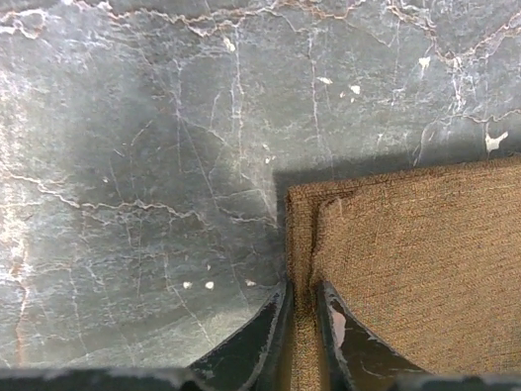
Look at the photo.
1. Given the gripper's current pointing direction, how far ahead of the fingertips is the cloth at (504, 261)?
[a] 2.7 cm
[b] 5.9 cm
a
